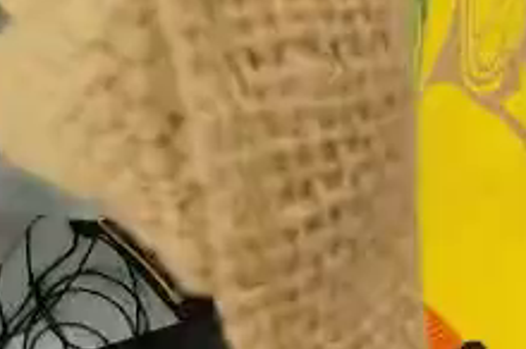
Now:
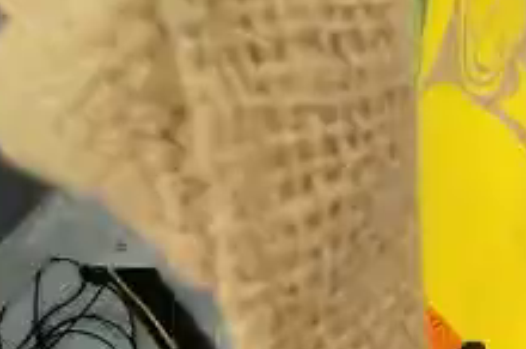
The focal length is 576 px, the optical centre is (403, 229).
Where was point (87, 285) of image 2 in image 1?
[79, 239]
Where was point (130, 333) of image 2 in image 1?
[132, 287]
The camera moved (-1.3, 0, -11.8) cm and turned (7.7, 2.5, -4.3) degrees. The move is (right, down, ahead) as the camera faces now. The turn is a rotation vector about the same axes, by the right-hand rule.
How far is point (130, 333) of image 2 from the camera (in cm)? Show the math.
In image 1: (132, 287)
Lens distortion: small
Corrected for the turn = (132, 287) rotated by (-7.7, -2.5, 4.3) degrees = (88, 346)
Disparity in x = 88 − 130 = -42 px
Pixels from centre = 88 − 403 = -315 px
Depth = (focal length × move right − pixels from centre × move ahead) ÷ disparity = (576 × (-1.3) − (-315) × (-11.8)) ÷ (-42) = (-748.8 − 3717) ÷ (-42) = -4465.8 ÷ (-42) = 106.3 cm
